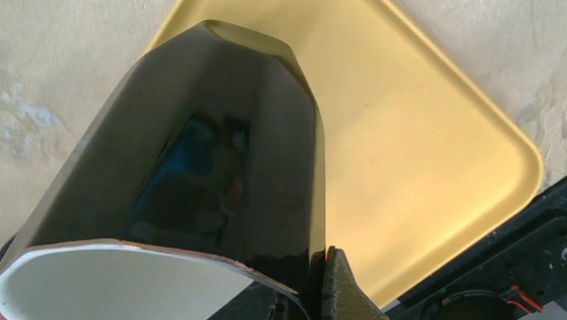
camera-to-yellow tray at pixel (426, 129) distance ... 240 mm.
which farther the spot at (53, 0) vs the spot at (286, 153) ... The spot at (53, 0).
the spot at (484, 75) range from camera ... 222 mm.
camera-to-spot at (242, 300) distance ... 94 mm.
